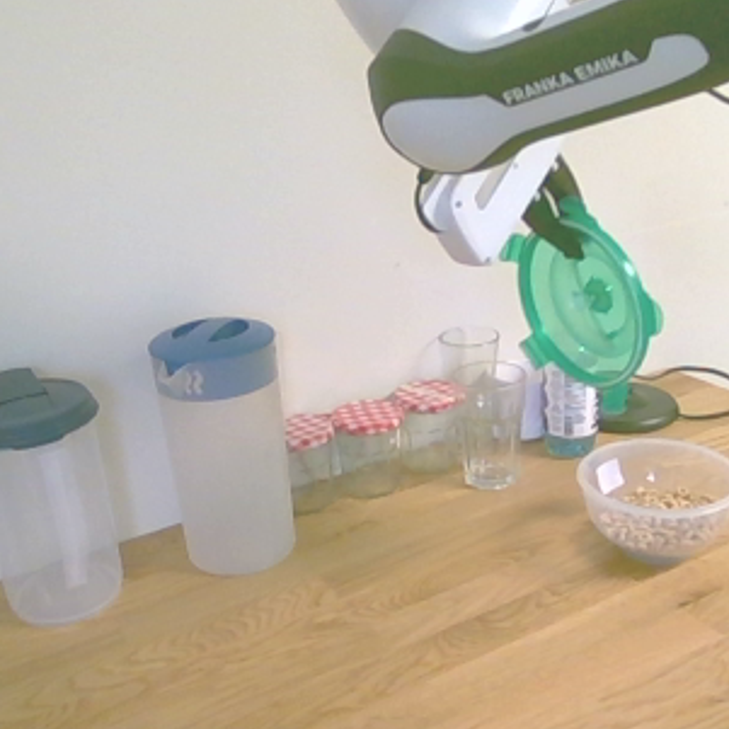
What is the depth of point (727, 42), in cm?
43.9
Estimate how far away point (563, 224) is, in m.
0.81
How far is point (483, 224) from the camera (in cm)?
74.2
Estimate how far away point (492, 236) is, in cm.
75.2
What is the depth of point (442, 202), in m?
0.71
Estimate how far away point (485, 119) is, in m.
0.54
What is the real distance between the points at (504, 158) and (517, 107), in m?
0.05
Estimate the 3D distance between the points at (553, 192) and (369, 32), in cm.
23.1
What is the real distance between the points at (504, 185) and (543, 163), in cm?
4.7
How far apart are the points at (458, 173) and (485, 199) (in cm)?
14.7
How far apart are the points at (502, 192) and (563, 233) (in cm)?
9.5
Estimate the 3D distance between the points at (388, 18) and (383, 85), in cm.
9.7
